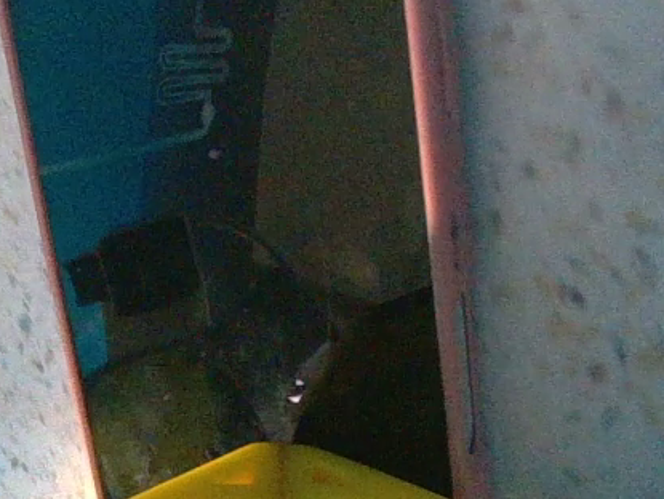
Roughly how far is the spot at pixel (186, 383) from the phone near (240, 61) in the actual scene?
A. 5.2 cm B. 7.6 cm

A

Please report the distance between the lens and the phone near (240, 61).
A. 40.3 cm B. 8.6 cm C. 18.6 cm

B

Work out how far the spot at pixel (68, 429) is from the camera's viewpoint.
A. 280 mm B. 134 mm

B

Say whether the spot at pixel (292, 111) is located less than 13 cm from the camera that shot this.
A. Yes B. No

A

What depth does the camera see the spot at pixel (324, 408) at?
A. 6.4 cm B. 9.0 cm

B

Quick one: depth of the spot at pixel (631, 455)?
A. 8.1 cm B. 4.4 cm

A

